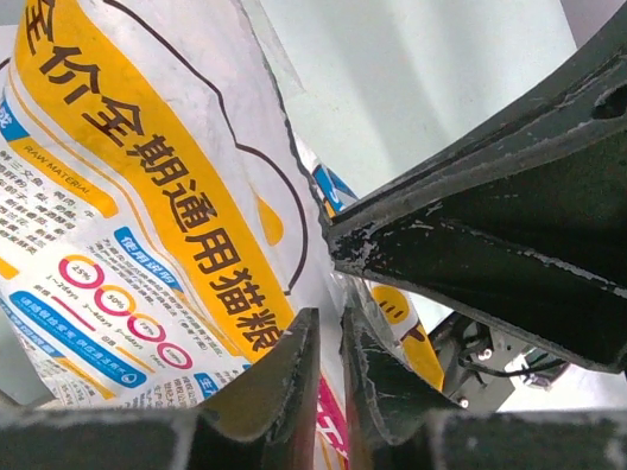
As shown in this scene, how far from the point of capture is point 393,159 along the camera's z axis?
19.05 inches

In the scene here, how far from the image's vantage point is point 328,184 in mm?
220

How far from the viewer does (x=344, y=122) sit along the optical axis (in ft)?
1.512

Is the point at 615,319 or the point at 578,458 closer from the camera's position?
the point at 578,458

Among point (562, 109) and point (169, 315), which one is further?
point (169, 315)

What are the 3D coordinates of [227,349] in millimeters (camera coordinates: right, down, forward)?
(-36, 48, 216)

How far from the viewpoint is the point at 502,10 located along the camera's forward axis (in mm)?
566

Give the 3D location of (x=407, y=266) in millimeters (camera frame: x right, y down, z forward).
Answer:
(26, 9, 139)

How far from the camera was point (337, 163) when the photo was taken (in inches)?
17.93

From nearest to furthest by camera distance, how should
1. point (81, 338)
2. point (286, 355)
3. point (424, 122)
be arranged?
point (286, 355), point (81, 338), point (424, 122)

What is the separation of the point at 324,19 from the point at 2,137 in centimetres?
34.5

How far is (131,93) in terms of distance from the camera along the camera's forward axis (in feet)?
0.504

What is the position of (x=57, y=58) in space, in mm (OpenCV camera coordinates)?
(-74, -51, 153)

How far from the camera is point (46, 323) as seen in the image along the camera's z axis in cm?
22.9

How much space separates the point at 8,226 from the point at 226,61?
11.2 cm

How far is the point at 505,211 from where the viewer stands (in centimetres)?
12.3

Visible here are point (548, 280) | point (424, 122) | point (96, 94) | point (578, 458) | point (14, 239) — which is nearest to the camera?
point (578, 458)

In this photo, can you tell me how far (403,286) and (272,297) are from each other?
0.051 m

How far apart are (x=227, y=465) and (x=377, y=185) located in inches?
17.33

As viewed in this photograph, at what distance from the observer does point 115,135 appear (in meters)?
0.165

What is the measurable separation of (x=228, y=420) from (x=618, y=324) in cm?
10.0

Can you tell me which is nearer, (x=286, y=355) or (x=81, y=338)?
(x=286, y=355)

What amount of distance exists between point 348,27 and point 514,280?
0.390m
